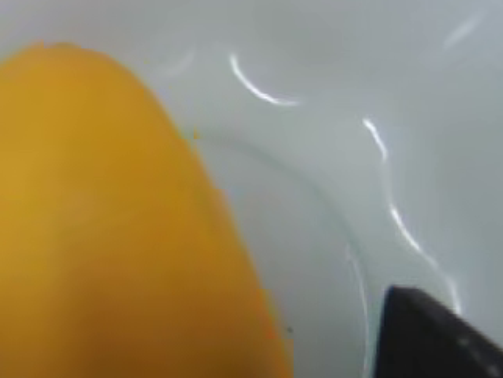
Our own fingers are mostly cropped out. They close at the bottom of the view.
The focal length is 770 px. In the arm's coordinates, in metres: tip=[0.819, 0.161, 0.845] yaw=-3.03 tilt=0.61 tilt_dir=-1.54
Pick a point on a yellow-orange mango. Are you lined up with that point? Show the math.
Yellow-orange mango: at (97, 305)
Spot straight below the gripper: (159, 363)
Offset right in the picture: about -0.010 m
Offset up in the picture: about 0.009 m
Picture right, in the arm's axes = (cos(yaw), sin(yaw)) = (cos(-3.03), sin(-3.03)) = (-0.994, -0.111)
Picture up, in the arm's axes = (-sin(yaw), cos(yaw)) = (0.111, -0.994)
Move = offset right * picture right + offset up * picture up = -0.010 * (-0.994, -0.111) + 0.009 * (0.111, -0.994) = (0.011, -0.008) m
Target = tip + move = (0.819, 0.161) + (0.011, -0.008) = (0.830, 0.153) m
Length of the move = sqrt(0.011^2 + (-0.008)^2) = 0.014 m
Lined up (within 0.02 m)? 0.014 < 0.02, so yes
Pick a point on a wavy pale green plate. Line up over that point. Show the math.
Wavy pale green plate: at (425, 24)
Spot straight below the gripper: (159, 363)
Offset right in the picture: about 0.059 m
Offset up in the picture: about 0.069 m
Picture right, in the arm's axes = (cos(yaw), sin(yaw)) = (cos(-3.03), sin(-3.03)) = (-0.994, -0.111)
Picture up, in the arm's axes = (-sin(yaw), cos(yaw)) = (0.111, -0.994)
Move = offset right * picture right + offset up * picture up = 0.059 * (-0.994, -0.111) + 0.069 * (0.111, -0.994) = (-0.051, -0.075) m
Target = tip + move = (0.819, 0.161) + (-0.051, -0.075) = (0.768, 0.086) m
Length of the move = sqrt((-0.051)^2 + (-0.075)^2) = 0.091 m
Lined up before moving (within 0.02 m)? 0.091 >= 0.02, so no
